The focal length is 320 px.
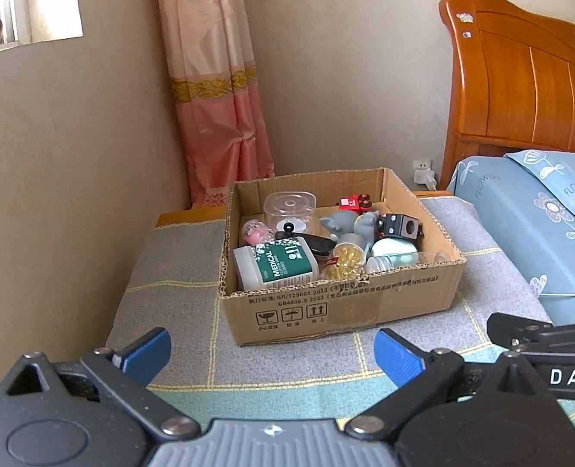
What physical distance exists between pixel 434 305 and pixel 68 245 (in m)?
0.46

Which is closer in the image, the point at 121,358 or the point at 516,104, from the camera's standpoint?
the point at 121,358

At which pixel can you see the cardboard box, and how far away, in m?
[341,267], 0.353 m

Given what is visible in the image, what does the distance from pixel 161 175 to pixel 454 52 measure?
1.01 meters

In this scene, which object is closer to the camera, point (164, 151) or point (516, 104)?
point (164, 151)

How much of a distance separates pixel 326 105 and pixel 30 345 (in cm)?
110.1

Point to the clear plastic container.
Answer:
[289, 211]

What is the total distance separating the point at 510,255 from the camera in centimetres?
72.3

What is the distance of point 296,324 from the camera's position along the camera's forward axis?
1.011 feet

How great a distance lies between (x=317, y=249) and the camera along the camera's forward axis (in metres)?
0.39

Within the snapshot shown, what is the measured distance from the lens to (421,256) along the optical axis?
37.9 cm

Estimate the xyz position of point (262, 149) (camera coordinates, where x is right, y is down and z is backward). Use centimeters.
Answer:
(-7.2, -25.2, -93.9)

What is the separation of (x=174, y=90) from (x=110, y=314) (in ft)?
1.95

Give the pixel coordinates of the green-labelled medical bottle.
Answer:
(274, 265)

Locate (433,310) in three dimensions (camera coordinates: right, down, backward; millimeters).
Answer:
(166, 84, -330)

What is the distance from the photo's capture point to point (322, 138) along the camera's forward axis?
1.16 m

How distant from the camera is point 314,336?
12.70 inches

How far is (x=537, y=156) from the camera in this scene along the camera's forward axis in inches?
32.75

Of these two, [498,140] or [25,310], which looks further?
[498,140]

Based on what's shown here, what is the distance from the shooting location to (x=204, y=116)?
76.8 centimetres
